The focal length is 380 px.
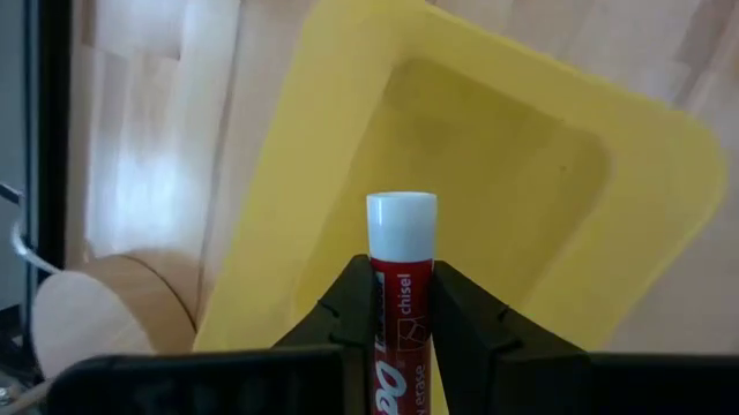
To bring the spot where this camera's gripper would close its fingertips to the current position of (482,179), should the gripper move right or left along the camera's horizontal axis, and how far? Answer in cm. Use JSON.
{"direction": "right", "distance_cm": 4.1}

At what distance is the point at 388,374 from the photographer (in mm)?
92

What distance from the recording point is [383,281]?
0.298 feet

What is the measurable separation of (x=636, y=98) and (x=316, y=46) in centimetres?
14.7

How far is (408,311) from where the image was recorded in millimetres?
90

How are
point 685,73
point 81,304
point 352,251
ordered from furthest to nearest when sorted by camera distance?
point 81,304
point 352,251
point 685,73

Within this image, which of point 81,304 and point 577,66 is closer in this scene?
point 577,66

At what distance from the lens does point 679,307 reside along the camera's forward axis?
156 mm

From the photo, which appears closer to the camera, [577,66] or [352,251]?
[577,66]

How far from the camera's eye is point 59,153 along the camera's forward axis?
0.898ft

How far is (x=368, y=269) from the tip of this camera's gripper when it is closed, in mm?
19

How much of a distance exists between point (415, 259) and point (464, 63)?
0.116 metres

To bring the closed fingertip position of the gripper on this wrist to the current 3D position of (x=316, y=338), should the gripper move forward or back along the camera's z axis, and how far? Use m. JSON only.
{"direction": "back", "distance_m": 0.047}

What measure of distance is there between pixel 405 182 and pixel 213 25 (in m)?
0.144

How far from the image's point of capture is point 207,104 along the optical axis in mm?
223

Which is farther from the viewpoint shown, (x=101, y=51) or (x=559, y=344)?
(x=101, y=51)

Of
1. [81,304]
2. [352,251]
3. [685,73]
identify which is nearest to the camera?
[685,73]

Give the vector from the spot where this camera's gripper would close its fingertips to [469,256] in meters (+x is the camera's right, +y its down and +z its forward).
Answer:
(0.037, 0.003, 0.073)

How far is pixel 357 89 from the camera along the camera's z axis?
189 mm

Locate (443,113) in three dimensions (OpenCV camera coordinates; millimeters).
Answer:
(34, -46, 176)

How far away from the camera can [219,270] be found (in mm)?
245

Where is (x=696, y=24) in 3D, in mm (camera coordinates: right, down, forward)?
(121, -70, 138)

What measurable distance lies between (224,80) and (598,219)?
0.683 feet

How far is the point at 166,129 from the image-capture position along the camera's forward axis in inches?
9.38

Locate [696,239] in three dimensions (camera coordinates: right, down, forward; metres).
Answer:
(0.132, 0.011, 0.150)

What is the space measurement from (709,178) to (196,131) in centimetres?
25.8

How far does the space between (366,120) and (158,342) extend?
19.5 centimetres
